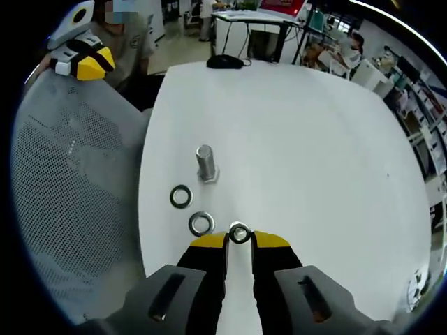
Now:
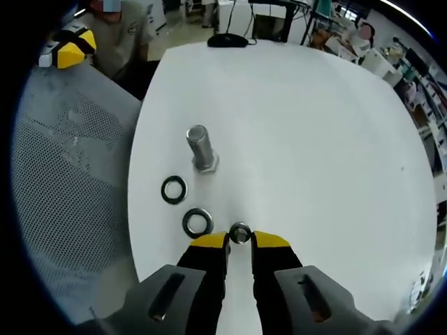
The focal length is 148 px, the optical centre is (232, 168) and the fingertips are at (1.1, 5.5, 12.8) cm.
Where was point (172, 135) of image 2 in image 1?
[178, 150]
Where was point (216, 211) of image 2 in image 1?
[217, 215]
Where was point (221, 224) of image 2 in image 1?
[222, 225]
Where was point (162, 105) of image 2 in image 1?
[168, 122]
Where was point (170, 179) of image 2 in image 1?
[177, 187]
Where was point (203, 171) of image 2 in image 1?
[206, 181]
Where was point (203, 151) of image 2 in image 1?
[207, 165]
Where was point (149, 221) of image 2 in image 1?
[158, 223]
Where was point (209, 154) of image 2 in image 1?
[211, 168]
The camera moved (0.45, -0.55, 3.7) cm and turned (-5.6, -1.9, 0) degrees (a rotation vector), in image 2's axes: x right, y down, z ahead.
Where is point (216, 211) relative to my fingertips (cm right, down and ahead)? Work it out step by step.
In image 1: (217, 215)
Lens distortion: small
Corrected for the turn = (217, 215) rotated by (5.6, 1.9, 0) degrees = (222, 199)
Parallax in y = 199 - 211 = -12 px
Pixels from centre = 199 - 168 = 31 px
Depth = (focal length · move down - pixels from centre · move ahead) / parallax = (148 · (-0.55) - 31 · 3.7) / (-12) = (-81.4 - 114.7) / (-12) = -196.1 / (-12) = 16.3 cm
Right of the camera ≈ -1.9 cm
Down from the camera ≈ 5.0 cm
Offset = (right, down, depth) - fingertips = (-1.9, 5.0, 16.3) - (1.1, 5.5, 12.8) = (-3.0, -0.5, 3.5) cm
Between the fingers? no
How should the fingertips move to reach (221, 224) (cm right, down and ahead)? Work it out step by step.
In image 1: (222, 225)
Lens distortion: small
Corrected for the turn = (222, 225) rotated by (5.6, 1.9, 0) degrees = (227, 209)
Parallax in y = 209 - 224 = -15 px
Pixels from centre = 209 - 168 = 41 px
Depth = (focal length · move down - pixels from centre · move ahead) / parallax = (148 · (-0.55) - 41 · 3.7) / (-15) = (-81.4 - 151.7) / (-15) = -233.1 / (-15) = 15.5 cm
Right of the camera ≈ -1.2 cm
Down from the camera ≈ 6.2 cm
Offset = (right, down, depth) - fingertips = (-1.2, 6.2, 15.5) - (1.1, 5.5, 12.8) = (-2.3, 0.7, 2.7) cm
Between the fingers? no
